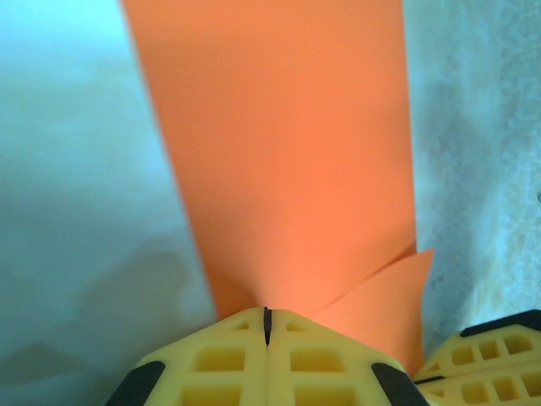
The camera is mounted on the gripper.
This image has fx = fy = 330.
Input: The orange paper at pixel (281, 95) - up or down from the tool axis in the wrist image?
Output: up
Input: How deep is the orange paper at pixel (281, 95) relative to the fingertips, in the gripper's pointing direction, in mm? Leave out the unit.
Output: 32
Input: How far should the hand move laterally to line up with the orange paper at pixel (281, 95), in mm? Leave out the unit. Use signs: + is left.
Output: -4
